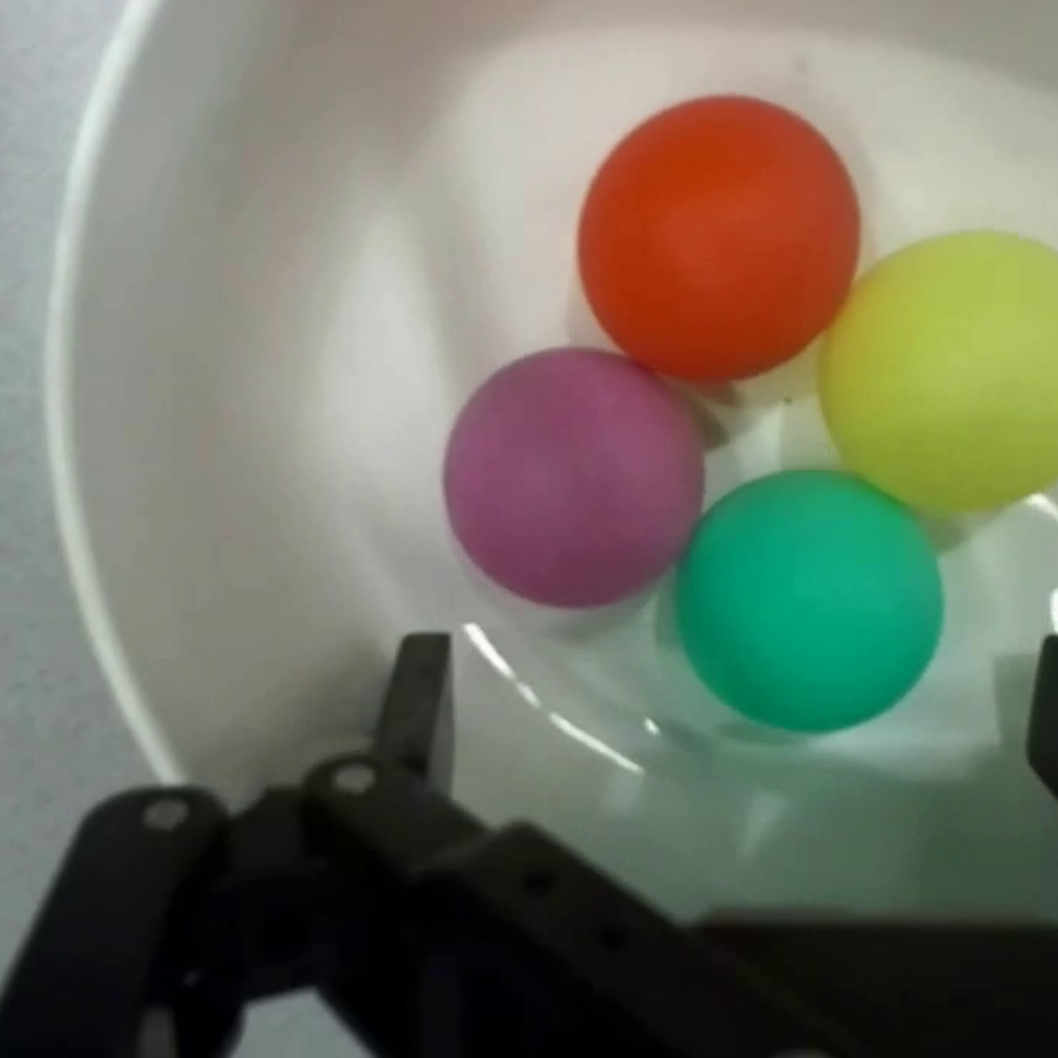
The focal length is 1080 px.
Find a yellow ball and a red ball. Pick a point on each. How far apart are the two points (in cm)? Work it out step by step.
Yellow ball: at (972, 347), depth ≈ 14.3 cm
Red ball: at (717, 229), depth ≈ 14.0 cm
Gap in the image plane ≈ 3.7 cm
Depth gap = 14.3 − 14.0 = 0.3 cm
Total distance = √(gap in the image plane² + depth gap²) = √(3.7² + 0.3²) = 3.7 cm
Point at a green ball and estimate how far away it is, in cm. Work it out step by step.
Location: (808, 578)
Edges: (676, 601), (942, 601)
Span in the image = 942 − 676 = 266 px
True span ≈ 3.7 cm
Distance from the camera = focal length × true span ÷ span in the image = 1080 × 3.7 ÷ 266 = 15.0 cm
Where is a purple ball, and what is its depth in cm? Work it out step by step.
Location: (573, 450)
Edges: (444, 478), (703, 478)
Span in the image = 703 − 444 = 259 px
True span ≈ 3.7 cm
Distance from the camera = focal length × true span ÷ span in the image = 1080 × 3.7 ÷ 259 = 15.4 cm
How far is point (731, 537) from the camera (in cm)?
15.3
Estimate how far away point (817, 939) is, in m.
0.09
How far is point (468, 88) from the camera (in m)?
0.16
